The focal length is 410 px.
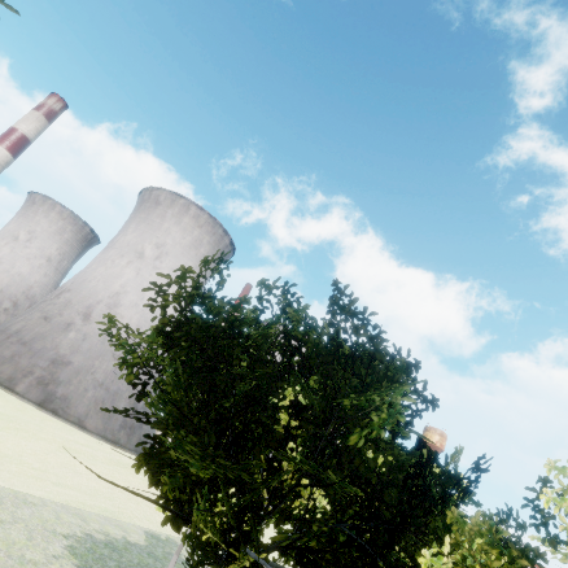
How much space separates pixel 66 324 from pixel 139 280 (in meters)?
14.0

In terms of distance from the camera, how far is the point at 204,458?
8.53 metres

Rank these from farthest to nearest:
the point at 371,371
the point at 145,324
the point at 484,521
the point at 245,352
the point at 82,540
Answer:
the point at 145,324, the point at 82,540, the point at 484,521, the point at 371,371, the point at 245,352

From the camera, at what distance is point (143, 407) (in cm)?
7278

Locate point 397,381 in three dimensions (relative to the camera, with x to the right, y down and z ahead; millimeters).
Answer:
(2799, 2380, 10414)

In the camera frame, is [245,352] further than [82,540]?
No

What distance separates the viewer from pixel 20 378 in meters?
61.5

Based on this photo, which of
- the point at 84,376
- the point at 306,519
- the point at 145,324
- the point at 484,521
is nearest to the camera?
the point at 306,519

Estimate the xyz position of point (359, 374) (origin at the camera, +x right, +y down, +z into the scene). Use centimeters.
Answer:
(197, 231, 1098)

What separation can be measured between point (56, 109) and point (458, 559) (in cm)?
7371

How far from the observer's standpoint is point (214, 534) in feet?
28.3

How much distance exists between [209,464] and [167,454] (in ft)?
7.37

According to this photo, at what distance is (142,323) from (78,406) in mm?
16828

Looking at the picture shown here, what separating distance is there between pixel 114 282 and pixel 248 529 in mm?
72898

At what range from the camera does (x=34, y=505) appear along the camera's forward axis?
20.1m

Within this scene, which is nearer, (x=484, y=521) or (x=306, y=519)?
(x=306, y=519)

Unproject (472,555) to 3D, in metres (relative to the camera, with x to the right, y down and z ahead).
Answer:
(2.62, 3.74, 6.02)

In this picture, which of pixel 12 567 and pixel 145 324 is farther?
pixel 145 324

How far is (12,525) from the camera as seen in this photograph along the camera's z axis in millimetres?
16514

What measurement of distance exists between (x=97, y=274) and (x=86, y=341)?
13882mm

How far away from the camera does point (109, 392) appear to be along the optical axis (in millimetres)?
67131

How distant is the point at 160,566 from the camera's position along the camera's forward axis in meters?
21.4

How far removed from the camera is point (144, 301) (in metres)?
76.1
